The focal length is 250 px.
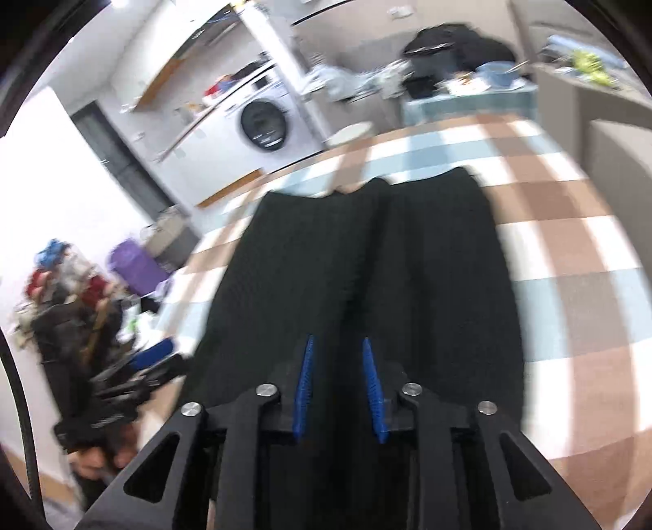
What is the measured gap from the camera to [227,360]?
0.719 feet

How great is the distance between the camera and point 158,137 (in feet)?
9.267

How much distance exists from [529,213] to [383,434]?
0.839ft

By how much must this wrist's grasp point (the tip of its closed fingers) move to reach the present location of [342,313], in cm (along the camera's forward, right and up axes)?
(6.4, 0.5, 1.1)

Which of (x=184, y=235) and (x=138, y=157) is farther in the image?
(x=138, y=157)

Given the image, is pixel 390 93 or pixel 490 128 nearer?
pixel 490 128

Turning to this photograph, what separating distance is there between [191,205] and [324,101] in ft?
9.280

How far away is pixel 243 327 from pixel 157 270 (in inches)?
73.57

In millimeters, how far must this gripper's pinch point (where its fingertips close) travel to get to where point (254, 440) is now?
76

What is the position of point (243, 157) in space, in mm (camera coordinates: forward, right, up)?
(2740, -1140, 1565)

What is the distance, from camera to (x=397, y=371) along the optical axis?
95 mm

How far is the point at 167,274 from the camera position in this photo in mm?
1675

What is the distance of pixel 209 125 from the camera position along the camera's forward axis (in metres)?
2.398

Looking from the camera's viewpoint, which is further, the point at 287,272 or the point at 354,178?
the point at 354,178

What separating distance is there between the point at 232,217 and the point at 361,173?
33.7 cm

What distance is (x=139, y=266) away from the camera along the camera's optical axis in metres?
1.453

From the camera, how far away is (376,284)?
199 millimetres

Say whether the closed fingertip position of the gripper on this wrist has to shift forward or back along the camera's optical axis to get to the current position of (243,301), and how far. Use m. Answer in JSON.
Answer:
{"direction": "forward", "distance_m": 0.131}

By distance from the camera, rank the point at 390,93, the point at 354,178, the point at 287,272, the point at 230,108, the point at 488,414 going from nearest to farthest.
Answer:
the point at 488,414
the point at 287,272
the point at 354,178
the point at 390,93
the point at 230,108

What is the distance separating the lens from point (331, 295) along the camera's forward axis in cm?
20.8

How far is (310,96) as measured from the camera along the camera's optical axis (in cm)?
176.8

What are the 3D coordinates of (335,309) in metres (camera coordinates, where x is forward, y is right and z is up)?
(0.197, 0.001, -0.023)

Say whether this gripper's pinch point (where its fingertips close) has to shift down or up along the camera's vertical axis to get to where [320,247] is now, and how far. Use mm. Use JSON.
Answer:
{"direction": "up", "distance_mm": 71}

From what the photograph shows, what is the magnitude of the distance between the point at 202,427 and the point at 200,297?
0.370 meters

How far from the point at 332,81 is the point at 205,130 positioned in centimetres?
182.6

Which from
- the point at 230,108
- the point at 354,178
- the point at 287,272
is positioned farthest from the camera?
the point at 230,108

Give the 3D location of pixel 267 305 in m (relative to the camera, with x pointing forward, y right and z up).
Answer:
(0.243, -0.067, -0.025)
